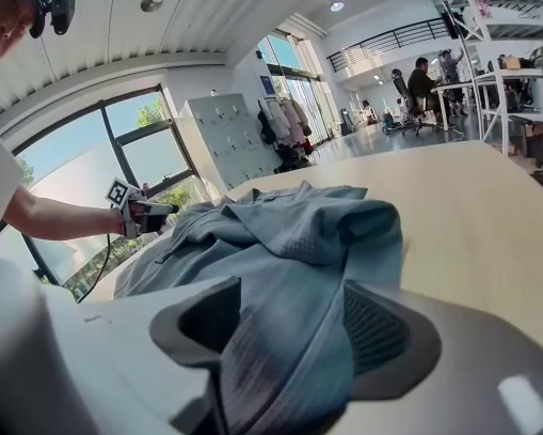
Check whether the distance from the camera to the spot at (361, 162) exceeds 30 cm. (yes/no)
Yes
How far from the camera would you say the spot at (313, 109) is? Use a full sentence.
From the viewpoint of this photo, the spot at (313, 109) is 439.2 cm away.
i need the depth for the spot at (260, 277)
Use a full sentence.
The photo places the spot at (260, 277) at a depth of 15.0 cm.
